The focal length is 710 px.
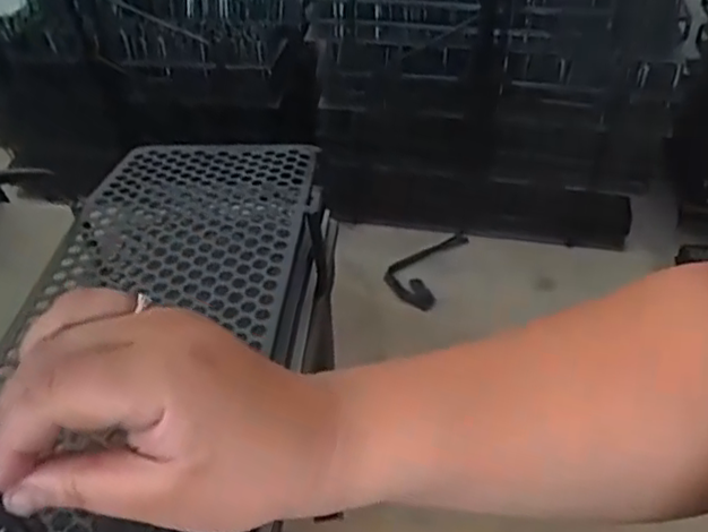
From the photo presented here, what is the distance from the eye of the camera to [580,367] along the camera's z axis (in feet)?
1.06

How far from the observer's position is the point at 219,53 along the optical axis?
116.7cm

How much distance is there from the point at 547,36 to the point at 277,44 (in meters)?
0.45

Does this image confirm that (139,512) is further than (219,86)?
No

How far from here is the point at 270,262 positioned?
0.41 m

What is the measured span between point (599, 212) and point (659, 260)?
137mm

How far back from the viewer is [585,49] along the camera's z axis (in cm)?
109.4

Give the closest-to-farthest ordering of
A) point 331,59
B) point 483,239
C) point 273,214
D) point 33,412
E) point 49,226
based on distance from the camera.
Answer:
point 33,412 < point 273,214 < point 49,226 < point 331,59 < point 483,239

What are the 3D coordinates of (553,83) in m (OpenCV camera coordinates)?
(0.322, -0.295, 1.142)

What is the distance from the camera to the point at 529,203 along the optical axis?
128.3 cm

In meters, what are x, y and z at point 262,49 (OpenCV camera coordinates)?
(-0.152, -0.361, 1.180)

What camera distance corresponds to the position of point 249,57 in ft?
3.83

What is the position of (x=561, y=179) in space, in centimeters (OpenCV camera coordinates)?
(36.3, -15.1, 123.9)

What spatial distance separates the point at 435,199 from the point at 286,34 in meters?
0.40

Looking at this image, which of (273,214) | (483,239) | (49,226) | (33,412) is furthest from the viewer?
(483,239)

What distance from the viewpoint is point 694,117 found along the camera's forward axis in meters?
1.13

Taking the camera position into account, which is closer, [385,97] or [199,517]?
[199,517]

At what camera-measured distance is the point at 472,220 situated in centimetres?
132.8

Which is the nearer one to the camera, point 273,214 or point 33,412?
point 33,412

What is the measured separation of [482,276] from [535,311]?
0.11 m

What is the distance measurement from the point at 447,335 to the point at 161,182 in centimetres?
79.9

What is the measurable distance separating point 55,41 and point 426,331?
80.4cm

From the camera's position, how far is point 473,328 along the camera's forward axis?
1205 millimetres
